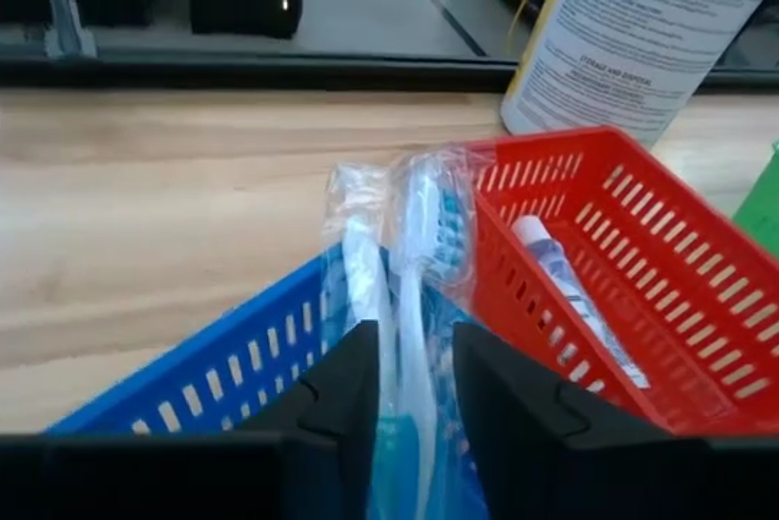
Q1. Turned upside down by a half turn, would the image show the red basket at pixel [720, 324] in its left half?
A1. yes

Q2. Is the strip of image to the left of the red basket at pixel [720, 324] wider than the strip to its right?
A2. yes

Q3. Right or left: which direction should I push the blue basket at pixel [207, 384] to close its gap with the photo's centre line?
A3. right

